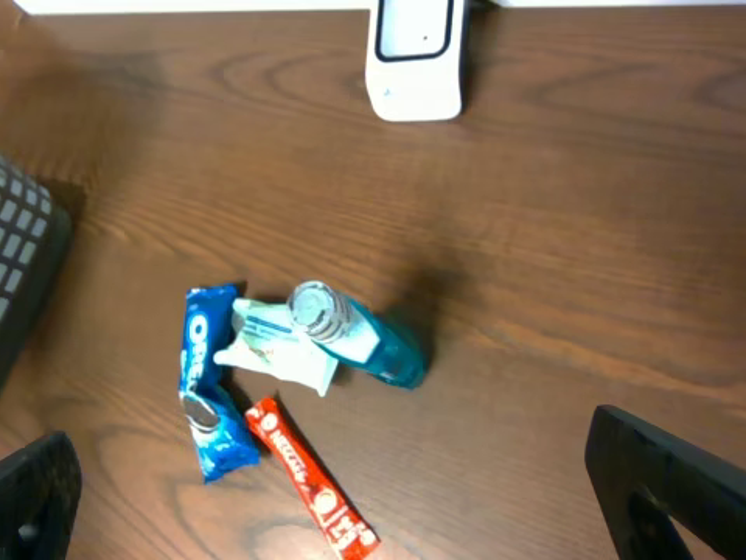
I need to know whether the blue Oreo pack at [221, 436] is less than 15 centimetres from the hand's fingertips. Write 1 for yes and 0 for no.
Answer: 0
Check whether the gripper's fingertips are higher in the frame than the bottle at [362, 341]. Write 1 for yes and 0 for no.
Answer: 0
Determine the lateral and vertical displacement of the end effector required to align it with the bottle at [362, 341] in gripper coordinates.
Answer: right 2.6 centimetres, down 9.7 centimetres
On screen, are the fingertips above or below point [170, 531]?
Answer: above
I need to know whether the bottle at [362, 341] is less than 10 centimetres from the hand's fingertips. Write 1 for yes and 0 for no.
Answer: 0
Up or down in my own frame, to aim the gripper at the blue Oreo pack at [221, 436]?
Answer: down
